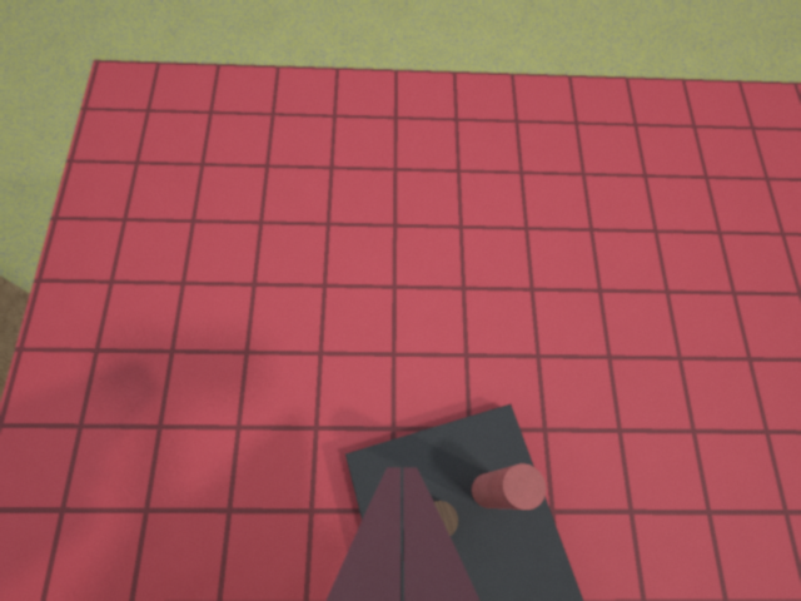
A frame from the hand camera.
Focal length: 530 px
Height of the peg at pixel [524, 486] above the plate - 61 mm
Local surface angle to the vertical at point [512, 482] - 90 deg
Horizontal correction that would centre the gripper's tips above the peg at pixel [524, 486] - 42 mm
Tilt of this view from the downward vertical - 21 deg
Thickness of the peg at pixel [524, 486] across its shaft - 14 mm
